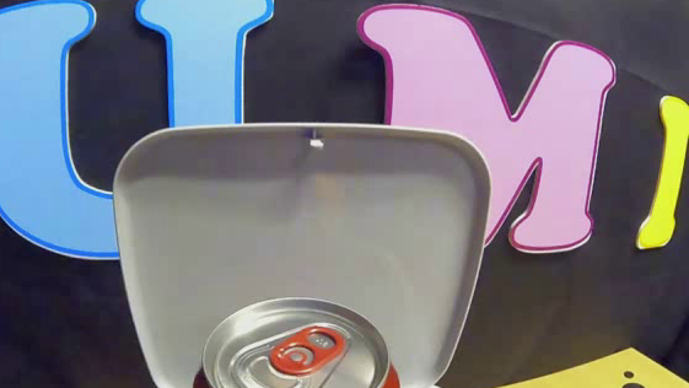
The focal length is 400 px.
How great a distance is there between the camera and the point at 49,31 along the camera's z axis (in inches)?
10.51

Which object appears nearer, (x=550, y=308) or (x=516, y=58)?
(x=516, y=58)

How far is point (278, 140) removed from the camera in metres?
0.17

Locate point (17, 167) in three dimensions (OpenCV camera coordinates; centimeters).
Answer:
(-32.6, -3.8, 29.3)

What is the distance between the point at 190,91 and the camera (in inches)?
12.95

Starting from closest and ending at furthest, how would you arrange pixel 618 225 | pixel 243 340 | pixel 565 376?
pixel 243 340 → pixel 618 225 → pixel 565 376

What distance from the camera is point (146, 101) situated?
322 millimetres

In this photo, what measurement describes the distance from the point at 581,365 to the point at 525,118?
0.60 metres

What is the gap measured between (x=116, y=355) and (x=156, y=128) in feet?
1.10

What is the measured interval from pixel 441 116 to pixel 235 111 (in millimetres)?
207

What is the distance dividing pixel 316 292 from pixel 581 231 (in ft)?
1.48

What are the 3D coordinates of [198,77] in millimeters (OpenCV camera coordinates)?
(-130, -123, 327)

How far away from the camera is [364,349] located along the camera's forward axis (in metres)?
0.11

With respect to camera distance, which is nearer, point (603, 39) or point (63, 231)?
point (63, 231)

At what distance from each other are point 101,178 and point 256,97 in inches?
6.99

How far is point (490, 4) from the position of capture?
376mm

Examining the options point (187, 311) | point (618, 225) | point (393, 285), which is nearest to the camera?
point (187, 311)

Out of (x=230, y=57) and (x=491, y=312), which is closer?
(x=230, y=57)

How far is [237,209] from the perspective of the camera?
0.18 m

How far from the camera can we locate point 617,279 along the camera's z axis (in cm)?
54.1

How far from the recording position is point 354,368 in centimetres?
9.9

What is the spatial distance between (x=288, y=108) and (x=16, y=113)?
0.913 feet

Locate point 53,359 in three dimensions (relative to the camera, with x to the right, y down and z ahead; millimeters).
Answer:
(-395, 255, 381)
